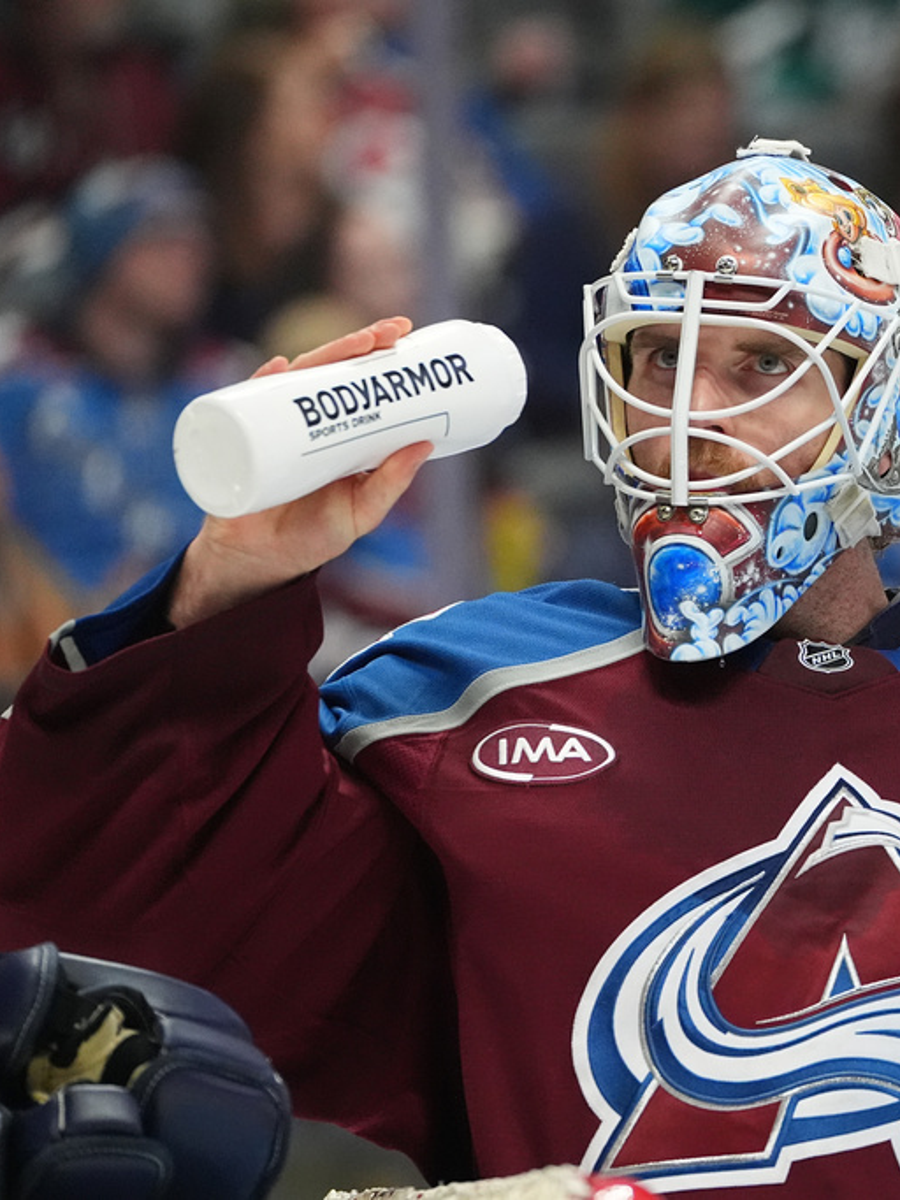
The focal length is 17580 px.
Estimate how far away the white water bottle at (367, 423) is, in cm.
1033.0
